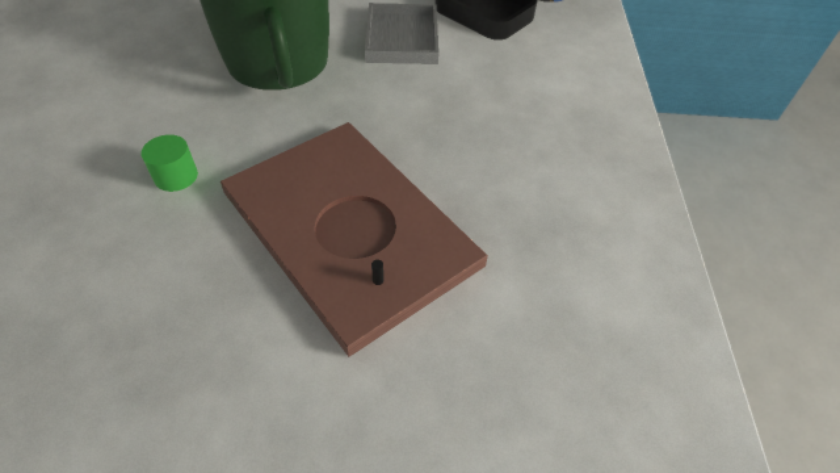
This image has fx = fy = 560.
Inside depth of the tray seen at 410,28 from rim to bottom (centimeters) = 0.8
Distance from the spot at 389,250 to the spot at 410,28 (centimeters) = 23.6
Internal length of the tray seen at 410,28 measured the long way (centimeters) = 6.4
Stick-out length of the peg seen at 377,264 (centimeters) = 1.5
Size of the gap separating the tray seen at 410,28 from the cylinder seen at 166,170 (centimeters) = 15.5
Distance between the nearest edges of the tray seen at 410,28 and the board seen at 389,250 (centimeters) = 8.2
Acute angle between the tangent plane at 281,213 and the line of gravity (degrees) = 90
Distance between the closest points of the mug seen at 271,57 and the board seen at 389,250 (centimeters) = 4.2
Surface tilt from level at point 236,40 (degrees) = 86
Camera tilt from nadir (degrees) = 38
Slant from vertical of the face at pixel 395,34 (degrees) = 90
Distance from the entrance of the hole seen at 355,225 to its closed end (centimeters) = 0.4
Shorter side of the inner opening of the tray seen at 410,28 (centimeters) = 5.1
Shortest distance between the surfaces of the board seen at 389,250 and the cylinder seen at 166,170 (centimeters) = 2.2
